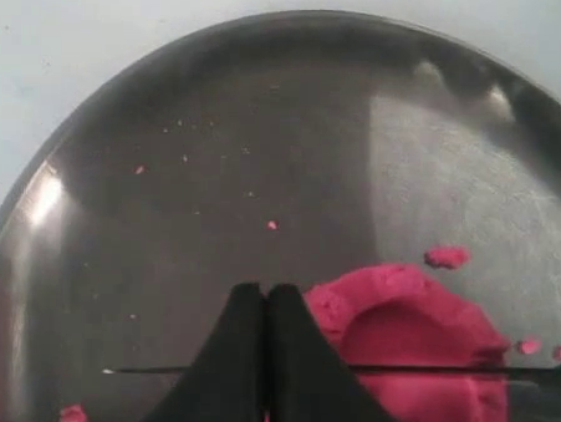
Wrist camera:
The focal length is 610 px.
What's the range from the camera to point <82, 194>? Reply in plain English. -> Relative to the camera, point <82, 194> sits at a depth of 185 millimetres.
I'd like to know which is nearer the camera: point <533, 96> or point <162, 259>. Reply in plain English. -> Of the two, point <533, 96> and point <162, 259>, the one nearest the camera is point <162, 259>.
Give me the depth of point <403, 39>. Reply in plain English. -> The distance between the camera and point <403, 39> comes out to 245 millimetres.
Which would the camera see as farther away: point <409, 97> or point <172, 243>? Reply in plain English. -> Checking point <409, 97> against point <172, 243>, the farther from the camera turns out to be point <409, 97>.
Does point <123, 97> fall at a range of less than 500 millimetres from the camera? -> yes
